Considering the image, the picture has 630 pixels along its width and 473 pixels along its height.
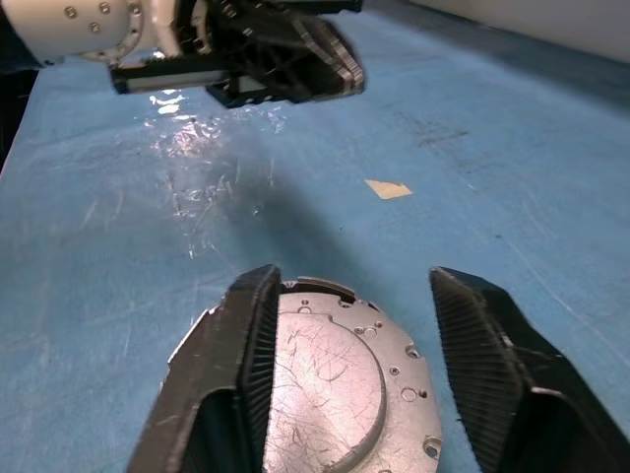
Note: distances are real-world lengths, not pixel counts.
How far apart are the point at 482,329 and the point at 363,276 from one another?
0.499 feet

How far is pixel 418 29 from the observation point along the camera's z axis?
617mm

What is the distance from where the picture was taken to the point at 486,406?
0.234 ft

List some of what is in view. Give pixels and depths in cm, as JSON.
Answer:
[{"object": "lid", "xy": [331, 378], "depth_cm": 13.5}]

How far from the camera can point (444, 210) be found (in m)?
0.270

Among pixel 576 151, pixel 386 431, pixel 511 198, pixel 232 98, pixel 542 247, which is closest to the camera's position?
pixel 386 431

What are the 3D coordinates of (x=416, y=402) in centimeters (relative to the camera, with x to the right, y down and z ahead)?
(3.7, 5.6, 13.3)

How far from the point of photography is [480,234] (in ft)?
0.823

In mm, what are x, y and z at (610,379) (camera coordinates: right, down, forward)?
(138, 64, 175)

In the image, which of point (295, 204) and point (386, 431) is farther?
point (295, 204)

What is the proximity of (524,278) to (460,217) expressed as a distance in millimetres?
61

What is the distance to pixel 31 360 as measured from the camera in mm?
194

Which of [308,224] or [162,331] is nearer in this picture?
[162,331]

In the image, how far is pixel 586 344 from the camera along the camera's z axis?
0.188 metres

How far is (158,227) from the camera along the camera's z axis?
0.269 m

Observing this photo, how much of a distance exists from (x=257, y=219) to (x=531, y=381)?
8.81 inches

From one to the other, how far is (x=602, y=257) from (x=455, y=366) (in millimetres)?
205

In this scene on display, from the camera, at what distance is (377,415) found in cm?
12.5
